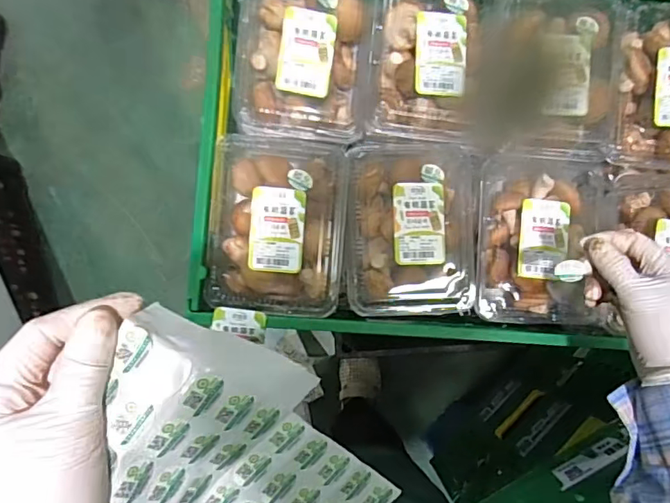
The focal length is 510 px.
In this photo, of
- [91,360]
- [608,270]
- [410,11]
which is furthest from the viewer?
[410,11]

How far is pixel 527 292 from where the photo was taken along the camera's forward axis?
1.698 feet

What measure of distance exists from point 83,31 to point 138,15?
0.16 meters

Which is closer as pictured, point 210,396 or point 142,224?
point 210,396

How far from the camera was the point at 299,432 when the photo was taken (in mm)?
292

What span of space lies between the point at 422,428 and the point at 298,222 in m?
0.94

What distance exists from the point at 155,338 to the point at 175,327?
0.054 feet

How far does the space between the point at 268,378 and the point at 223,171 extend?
32.8 cm

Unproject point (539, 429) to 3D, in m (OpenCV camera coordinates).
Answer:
(0.352, 0.307, 0.820)

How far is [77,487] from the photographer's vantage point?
0.23 m

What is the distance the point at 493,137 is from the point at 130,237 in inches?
39.53

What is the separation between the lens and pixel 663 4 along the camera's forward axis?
55.1cm

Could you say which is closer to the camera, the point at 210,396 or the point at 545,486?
the point at 210,396

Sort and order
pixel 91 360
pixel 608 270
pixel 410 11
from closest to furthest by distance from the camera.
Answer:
pixel 91 360 → pixel 608 270 → pixel 410 11

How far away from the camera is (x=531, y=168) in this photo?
531 millimetres

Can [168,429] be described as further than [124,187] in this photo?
No

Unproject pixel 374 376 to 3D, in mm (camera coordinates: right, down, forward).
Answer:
(95, 295, 1163)

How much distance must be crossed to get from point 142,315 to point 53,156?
3.970 feet

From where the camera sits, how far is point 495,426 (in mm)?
963

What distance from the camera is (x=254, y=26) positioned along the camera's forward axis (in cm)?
56.3

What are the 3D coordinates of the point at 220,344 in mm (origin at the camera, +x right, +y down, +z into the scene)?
(-60, 50, 272)

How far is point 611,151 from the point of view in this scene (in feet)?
1.74

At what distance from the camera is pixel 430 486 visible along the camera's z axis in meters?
0.63
